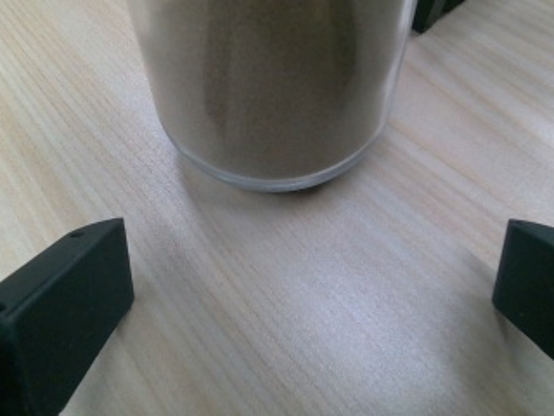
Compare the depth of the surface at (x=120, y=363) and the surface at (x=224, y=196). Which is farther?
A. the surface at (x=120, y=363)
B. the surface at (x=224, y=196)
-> B
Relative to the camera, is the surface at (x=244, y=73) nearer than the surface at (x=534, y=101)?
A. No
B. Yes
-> B
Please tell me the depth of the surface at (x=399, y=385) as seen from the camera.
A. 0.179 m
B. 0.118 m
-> B
